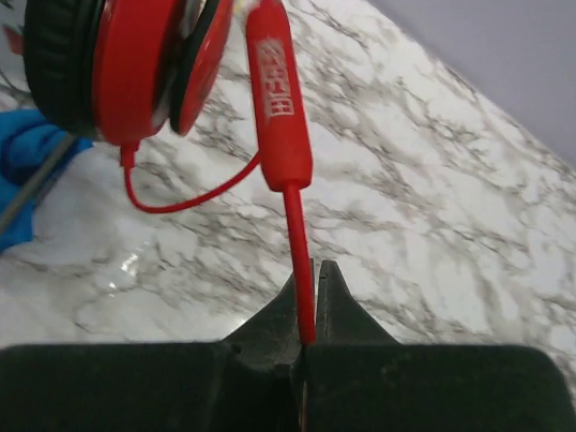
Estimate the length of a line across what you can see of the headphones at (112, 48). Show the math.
Actual span ≈ 6.6 cm
Edge pixels: (25, 48), (223, 48)
Apparent span = 223 − 25 = 198 px
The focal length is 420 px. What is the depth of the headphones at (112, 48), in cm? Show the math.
Distance from the camera = focal length × actual span ÷ apparent span = 420 × 6.6 ÷ 198 = 14.0 cm
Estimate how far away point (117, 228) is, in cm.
40.9
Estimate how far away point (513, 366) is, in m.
0.033
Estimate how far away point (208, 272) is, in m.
0.430
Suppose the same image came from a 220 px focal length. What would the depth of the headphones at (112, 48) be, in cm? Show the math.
Distance from the camera = focal length × actual span ÷ apparent span = 220 × 6.6 ÷ 198 = 7.3 cm
